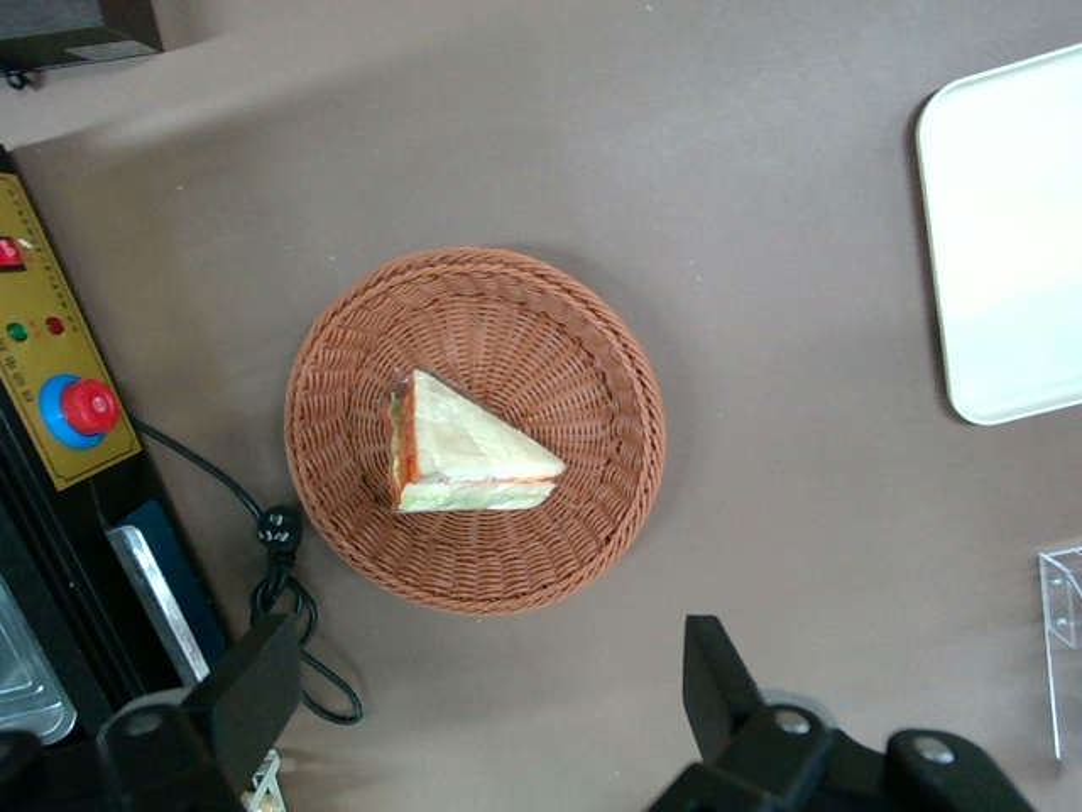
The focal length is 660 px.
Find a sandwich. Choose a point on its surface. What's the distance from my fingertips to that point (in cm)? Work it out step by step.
Where the fingertips would meet: pixel (497, 625), depth ≈ 16.3 cm
Sandwich: pixel (460, 447), depth ≈ 46.5 cm
Ahead = object depth - fingertip depth = 46.5 - 16.3 = 30.2 cm
Right of the fingertips ≈ -4.8 cm
Down from the fingertips ≈ -2.9 cm
Straight-line distance = √(ahead² + right² + down²) = √(30.2² + (-4.8)² + (-2.9)²) = 30.7 cm
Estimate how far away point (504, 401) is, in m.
0.54
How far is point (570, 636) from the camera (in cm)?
60.5
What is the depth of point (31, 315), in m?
0.48
